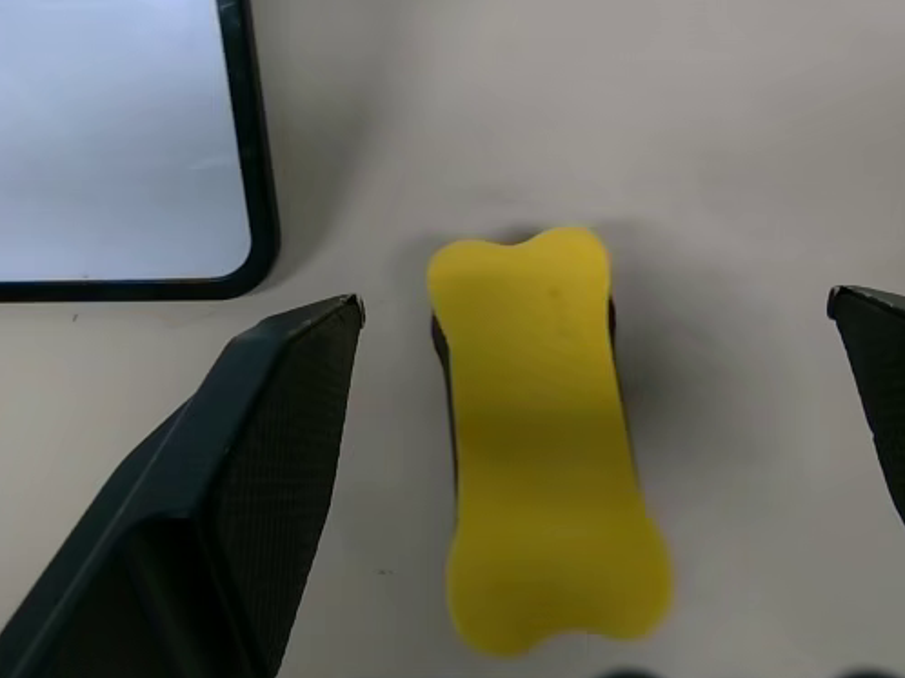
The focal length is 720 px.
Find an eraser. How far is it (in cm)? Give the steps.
Pixel: (542, 429)
Edge pixels: (514, 244), (565, 634)
Apparent size = √((565 − 514)² + (634 − 244)²) = 393 px
Physical size ≈ 6.5 cm
Distance from the camera = focal length × physical size ÷ apparent size = 720 × 6.5 ÷ 393 = 11.9 cm
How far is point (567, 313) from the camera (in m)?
0.13
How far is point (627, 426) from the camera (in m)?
0.13
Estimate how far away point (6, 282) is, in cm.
14.7
